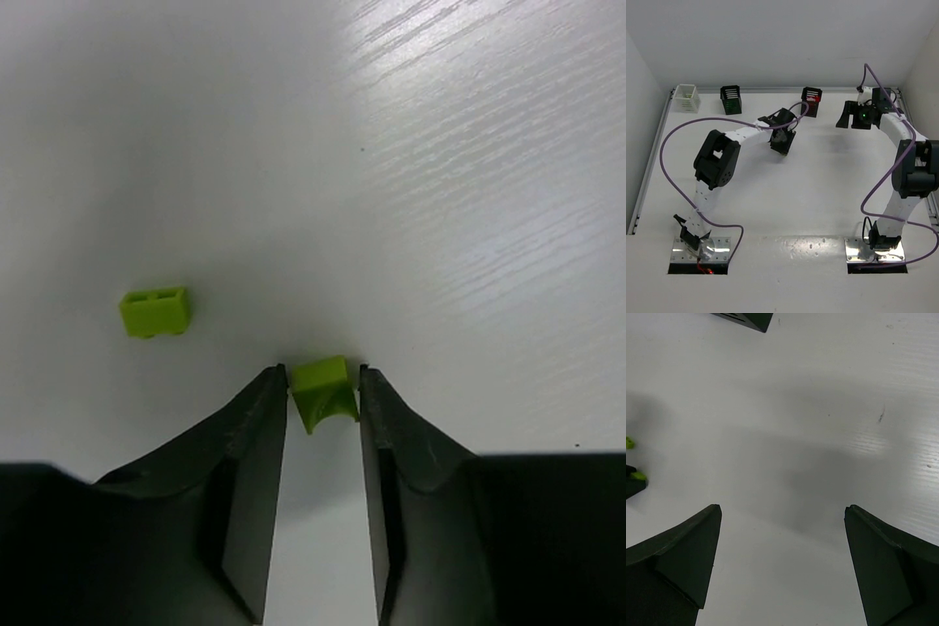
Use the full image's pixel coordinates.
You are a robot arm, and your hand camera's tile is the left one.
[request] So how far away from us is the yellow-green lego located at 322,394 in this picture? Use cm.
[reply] 14.4 cm
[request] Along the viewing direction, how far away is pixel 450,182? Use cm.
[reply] 12.9 cm
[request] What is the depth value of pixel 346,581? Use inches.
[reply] 7.5 in
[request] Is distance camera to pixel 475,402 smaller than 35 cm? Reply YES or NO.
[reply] YES
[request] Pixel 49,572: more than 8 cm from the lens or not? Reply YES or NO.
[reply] NO
